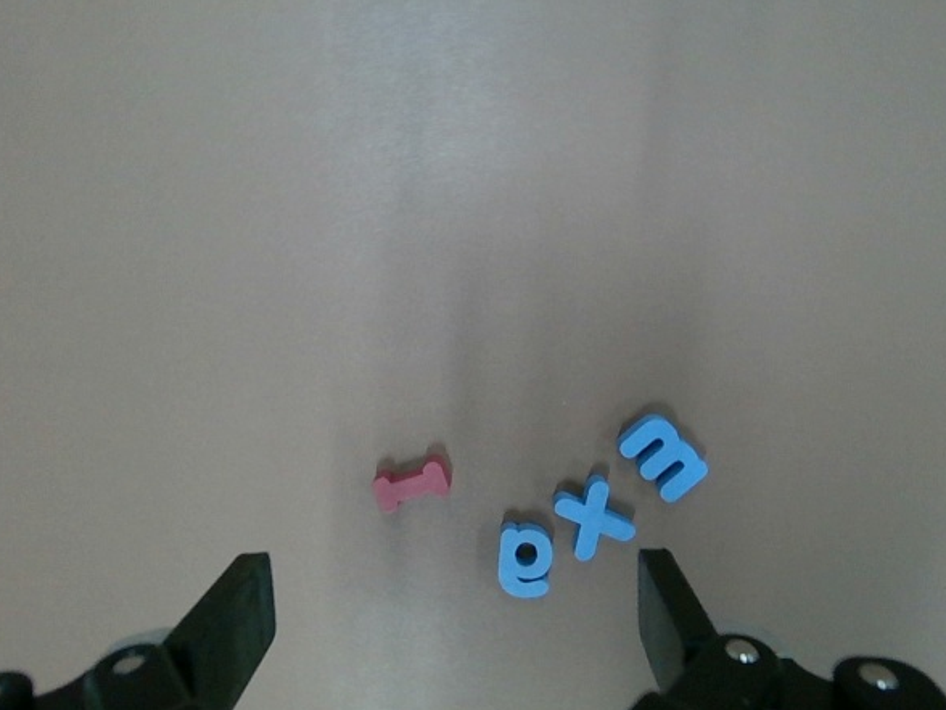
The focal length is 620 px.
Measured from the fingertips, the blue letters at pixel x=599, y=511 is twelve centimetres away.
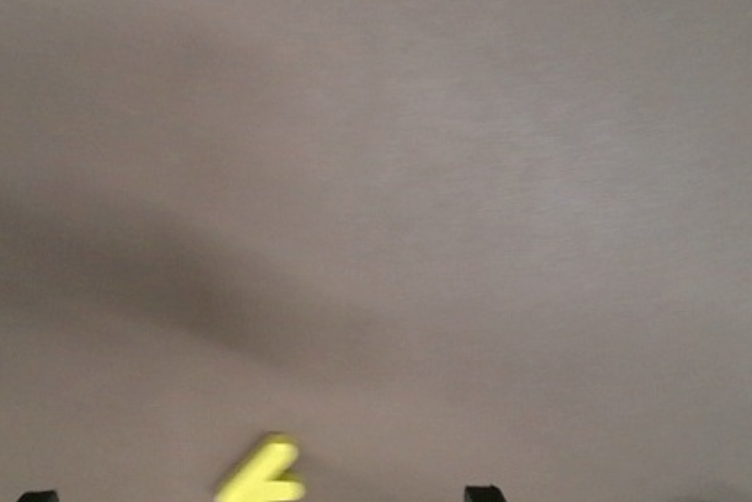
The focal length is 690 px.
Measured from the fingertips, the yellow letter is nine centimetres away.
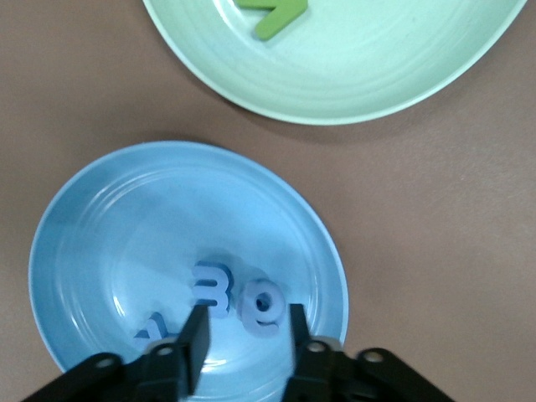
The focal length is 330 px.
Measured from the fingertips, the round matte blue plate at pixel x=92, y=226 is twelve centimetres away.
